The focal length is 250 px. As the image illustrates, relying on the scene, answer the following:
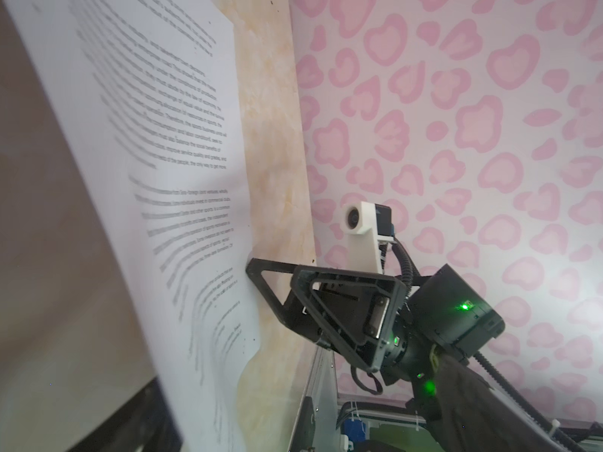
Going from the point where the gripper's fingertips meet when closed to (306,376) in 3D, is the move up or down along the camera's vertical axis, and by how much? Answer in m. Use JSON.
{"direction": "down", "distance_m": 0.191}

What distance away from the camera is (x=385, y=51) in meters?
0.44

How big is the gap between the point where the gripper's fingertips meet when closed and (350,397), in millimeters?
734

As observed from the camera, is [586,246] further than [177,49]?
Yes

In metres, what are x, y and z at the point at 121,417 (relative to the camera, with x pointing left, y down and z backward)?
(0.046, 0.046, -0.067)

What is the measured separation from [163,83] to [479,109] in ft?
1.61

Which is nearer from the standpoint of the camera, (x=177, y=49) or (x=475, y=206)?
(x=177, y=49)

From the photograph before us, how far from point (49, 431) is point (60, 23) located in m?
0.16

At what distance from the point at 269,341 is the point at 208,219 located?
0.17 meters

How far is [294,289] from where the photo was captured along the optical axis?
6.70 inches

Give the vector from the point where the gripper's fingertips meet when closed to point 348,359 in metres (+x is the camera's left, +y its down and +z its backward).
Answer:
(-0.030, 0.037, -0.083)

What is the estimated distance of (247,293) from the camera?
253 mm

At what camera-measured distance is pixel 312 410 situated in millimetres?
426

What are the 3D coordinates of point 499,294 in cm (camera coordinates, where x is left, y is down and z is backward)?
(-42.2, 13.6, -51.9)

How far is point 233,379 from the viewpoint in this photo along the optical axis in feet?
0.74

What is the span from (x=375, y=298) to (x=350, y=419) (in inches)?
26.24

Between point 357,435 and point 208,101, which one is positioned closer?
point 208,101

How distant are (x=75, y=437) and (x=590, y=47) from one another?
0.68 metres

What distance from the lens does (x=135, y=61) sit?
0.474 ft

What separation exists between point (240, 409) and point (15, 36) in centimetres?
26.8

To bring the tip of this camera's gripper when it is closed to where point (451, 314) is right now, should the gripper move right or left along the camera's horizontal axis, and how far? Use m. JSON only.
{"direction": "right", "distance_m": 0.143}

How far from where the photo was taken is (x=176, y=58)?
6.83 inches

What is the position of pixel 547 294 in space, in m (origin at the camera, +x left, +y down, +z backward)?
(-0.502, 0.130, -0.495)

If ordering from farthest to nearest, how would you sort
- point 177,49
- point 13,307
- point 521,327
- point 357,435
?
point 357,435
point 521,327
point 177,49
point 13,307

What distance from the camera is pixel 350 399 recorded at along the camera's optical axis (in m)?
0.70

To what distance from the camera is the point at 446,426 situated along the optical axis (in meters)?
0.09

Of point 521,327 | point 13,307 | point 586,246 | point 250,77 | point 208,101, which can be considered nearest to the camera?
point 13,307
